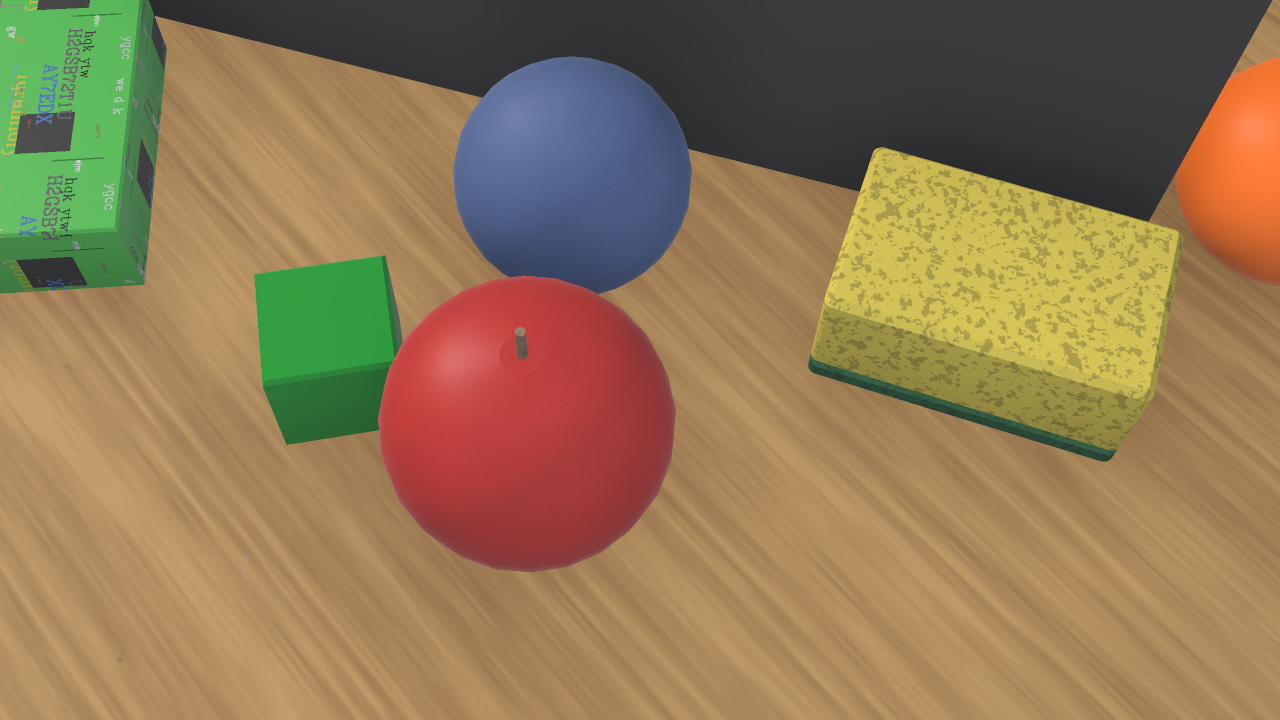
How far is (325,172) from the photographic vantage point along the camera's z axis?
1.474ft

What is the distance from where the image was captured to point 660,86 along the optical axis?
1.431ft

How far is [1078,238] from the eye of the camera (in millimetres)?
397

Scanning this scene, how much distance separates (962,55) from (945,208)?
0.041 meters

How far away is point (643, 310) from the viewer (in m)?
0.427

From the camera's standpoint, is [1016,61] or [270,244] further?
[270,244]

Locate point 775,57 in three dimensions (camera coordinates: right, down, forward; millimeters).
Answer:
(38, -86, 411)

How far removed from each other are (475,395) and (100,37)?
0.628 feet

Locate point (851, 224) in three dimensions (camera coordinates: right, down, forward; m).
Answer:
(0.058, -0.037, 0.399)

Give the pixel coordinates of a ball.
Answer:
(572, 174)

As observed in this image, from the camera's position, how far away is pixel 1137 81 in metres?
0.380

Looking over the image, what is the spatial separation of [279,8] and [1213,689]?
0.336 m

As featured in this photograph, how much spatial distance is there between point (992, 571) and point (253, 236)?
235mm

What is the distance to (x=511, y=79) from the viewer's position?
0.393 metres

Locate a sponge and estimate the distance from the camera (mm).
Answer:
[999,304], 386 mm

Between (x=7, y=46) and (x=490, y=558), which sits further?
(x=7, y=46)

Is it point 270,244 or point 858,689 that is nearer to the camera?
point 858,689

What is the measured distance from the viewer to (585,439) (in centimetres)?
33.6

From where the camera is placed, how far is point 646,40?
421 mm
